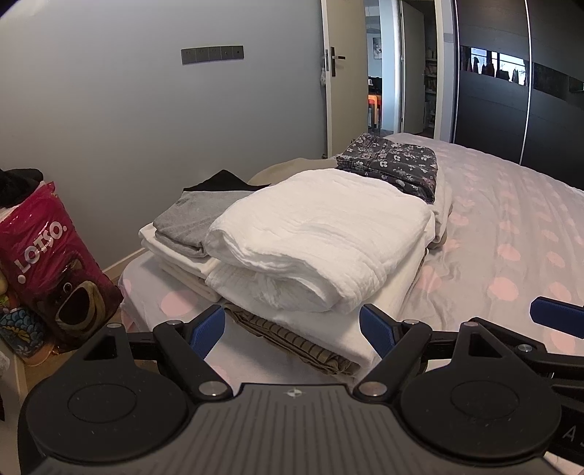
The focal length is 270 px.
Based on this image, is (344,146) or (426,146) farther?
(344,146)

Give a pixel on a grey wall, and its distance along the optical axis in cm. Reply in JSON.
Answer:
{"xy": [110, 110], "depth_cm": 98.6}

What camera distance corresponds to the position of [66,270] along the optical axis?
31.97 inches

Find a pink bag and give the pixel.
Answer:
(47,263)

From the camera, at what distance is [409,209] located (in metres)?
0.370

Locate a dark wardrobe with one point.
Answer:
[510,101]

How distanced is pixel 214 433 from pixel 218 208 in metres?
0.494

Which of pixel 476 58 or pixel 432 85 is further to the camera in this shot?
pixel 432 85

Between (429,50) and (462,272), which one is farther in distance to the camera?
(429,50)

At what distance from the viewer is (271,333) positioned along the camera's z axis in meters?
0.324

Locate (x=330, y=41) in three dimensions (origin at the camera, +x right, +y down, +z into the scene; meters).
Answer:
(0.283, -1.612, 1.714)

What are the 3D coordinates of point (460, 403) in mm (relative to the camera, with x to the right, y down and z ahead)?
(39, 37, 48)

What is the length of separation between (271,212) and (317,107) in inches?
78.56

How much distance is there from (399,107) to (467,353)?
400.0 cm

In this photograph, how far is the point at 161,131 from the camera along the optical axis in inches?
49.11

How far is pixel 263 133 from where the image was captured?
1.757 meters

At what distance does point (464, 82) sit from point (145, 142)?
101.87 inches

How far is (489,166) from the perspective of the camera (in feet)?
3.559

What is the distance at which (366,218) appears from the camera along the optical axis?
34.3cm

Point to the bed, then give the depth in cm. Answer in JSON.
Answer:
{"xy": [510, 234], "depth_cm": 58.4}

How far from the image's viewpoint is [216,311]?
0.424ft

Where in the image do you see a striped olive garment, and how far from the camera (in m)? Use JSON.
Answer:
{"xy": [292, 339], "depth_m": 0.302}
